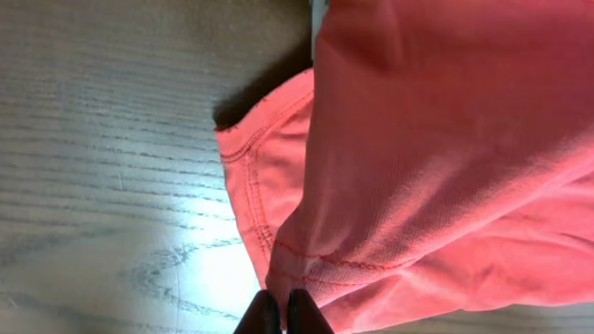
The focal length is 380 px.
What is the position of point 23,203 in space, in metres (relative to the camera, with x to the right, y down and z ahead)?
(-0.140, 0.019, 0.185)

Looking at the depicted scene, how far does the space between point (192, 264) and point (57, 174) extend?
0.291 ft

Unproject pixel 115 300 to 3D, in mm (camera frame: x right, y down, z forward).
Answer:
(-110, 81, 220)

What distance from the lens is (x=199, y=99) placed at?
18.5 centimetres

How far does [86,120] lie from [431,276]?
21.3 cm

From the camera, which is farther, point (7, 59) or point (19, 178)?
point (19, 178)

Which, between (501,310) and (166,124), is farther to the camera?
(501,310)

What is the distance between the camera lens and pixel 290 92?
187 millimetres

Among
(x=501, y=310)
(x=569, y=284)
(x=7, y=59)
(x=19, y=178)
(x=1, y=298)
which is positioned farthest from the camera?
(x=501, y=310)

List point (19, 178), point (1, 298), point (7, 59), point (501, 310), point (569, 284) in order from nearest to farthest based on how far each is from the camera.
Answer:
point (7, 59) < point (19, 178) < point (1, 298) < point (569, 284) < point (501, 310)

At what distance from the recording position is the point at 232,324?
24.7 centimetres

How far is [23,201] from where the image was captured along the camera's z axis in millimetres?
184

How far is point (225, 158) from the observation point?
19.2 centimetres

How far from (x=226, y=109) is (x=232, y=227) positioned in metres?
0.070

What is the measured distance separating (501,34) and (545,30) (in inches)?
0.97

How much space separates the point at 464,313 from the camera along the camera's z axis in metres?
0.297

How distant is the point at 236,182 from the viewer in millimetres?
200

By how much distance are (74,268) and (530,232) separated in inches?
11.20

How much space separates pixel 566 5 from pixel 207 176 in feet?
0.690

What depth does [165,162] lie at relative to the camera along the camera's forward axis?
7.63 inches

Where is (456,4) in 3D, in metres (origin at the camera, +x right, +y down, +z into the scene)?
(0.080, -0.081, 0.192)

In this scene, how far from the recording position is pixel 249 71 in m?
0.185

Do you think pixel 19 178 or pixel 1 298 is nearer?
pixel 19 178
